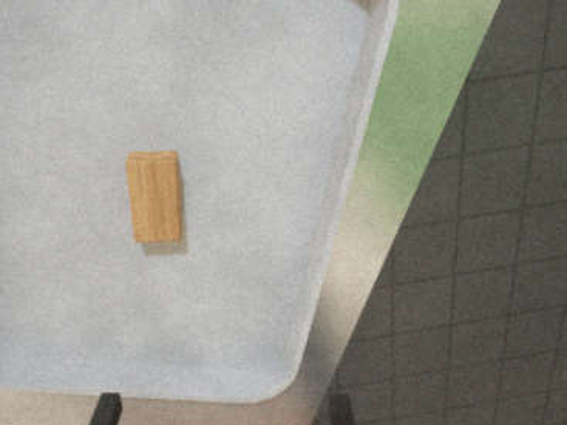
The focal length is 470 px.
Pixel 147,323 or pixel 124,102, farther from camera?
Answer: pixel 147,323
Distance of the tray seen at 107,82 relative to the block seen at 155,195, in mm? Roughly is fine.
Answer: approximately 67 mm
Please tell me the depth of the tray seen at 107,82 as seen from the camera. I need it in mm. Roughly is fine.
Answer: approximately 257 mm
Depth to the block seen at 155,195, please. I need it in mm. Roughly is fine.
Answer: approximately 268 mm
If I'm looking through this camera, how far away is pixel 173,226, in mm? Roughly is fine.
Answer: approximately 277 mm
What is the direct line distance between pixel 124,102 and pixel 3,249, in mm? Roughly is fine.
Answer: approximately 123 mm
how far away is pixel 404,78 from the camera in this shot
I need it in mm. Roughly is fine.
Answer: approximately 284 mm
What distance separates pixel 88,146 from the camera, in mm? Roughly is fine.
Answer: approximately 270 mm
